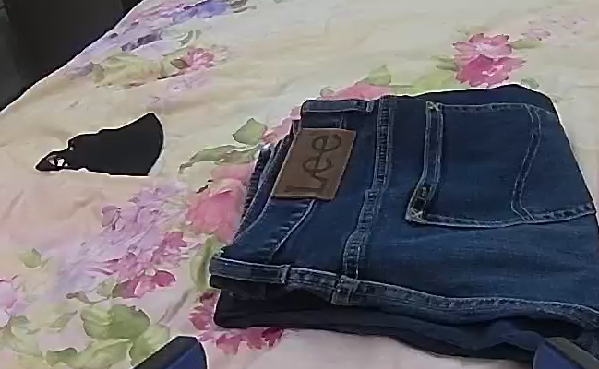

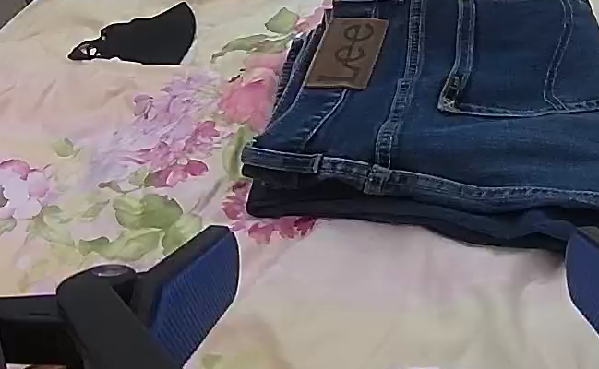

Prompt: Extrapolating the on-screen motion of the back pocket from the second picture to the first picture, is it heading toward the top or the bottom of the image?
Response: the bottom

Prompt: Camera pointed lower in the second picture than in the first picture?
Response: yes

